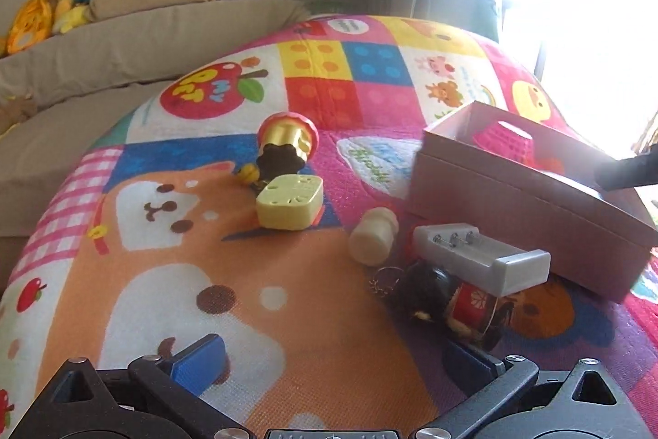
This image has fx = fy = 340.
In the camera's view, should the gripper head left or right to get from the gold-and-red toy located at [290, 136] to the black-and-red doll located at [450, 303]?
right

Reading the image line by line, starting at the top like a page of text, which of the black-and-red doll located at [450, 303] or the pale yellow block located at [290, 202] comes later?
the black-and-red doll

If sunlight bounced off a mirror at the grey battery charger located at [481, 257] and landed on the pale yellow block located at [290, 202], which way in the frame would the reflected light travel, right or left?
left

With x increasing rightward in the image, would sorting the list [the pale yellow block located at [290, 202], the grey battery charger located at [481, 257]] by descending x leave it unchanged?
no

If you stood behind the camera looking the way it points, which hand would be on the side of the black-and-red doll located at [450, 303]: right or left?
right

